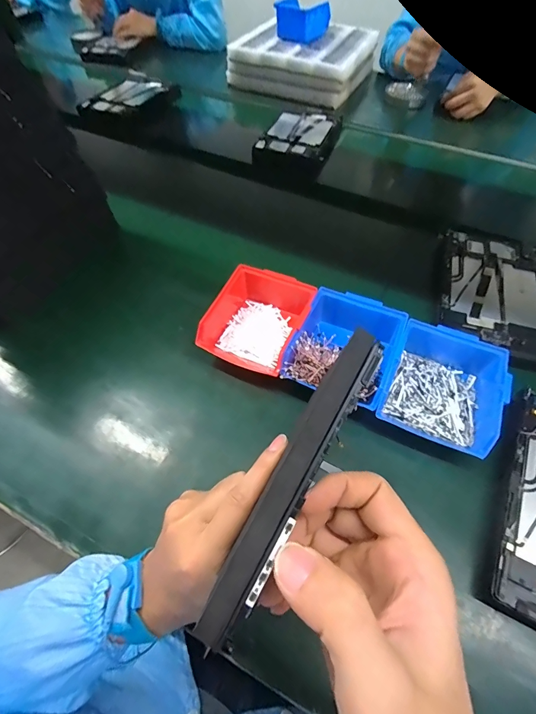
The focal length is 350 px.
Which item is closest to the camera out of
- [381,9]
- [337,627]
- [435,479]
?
[337,627]

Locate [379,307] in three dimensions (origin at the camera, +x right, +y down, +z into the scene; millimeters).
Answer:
(145, -64, 447)

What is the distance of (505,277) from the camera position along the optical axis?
21.13 inches

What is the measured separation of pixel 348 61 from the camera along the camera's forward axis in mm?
878

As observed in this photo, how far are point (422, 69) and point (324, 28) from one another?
0.998ft

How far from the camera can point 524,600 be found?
30.2 centimetres

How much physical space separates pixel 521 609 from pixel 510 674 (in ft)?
0.177

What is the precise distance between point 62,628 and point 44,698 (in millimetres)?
43

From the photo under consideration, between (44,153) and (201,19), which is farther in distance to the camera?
(201,19)

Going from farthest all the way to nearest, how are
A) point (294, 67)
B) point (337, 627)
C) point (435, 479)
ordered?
1. point (294, 67)
2. point (435, 479)
3. point (337, 627)

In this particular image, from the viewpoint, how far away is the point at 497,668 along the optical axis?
0.294 meters

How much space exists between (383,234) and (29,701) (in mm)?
984

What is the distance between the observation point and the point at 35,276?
0.557 metres

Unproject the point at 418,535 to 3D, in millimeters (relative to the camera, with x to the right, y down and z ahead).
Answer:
(71, 84, 160)

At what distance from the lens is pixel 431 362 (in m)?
0.462

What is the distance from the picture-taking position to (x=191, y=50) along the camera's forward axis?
3.805 ft

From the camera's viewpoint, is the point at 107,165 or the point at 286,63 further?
the point at 107,165

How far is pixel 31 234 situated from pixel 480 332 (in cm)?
64.8

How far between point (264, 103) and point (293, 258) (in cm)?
56.0

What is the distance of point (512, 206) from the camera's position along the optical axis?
58.45 inches

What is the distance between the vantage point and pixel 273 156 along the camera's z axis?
0.785 meters

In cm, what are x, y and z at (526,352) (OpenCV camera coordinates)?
(34.8, -0.5, 45.5)

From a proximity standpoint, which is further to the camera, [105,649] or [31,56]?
[31,56]
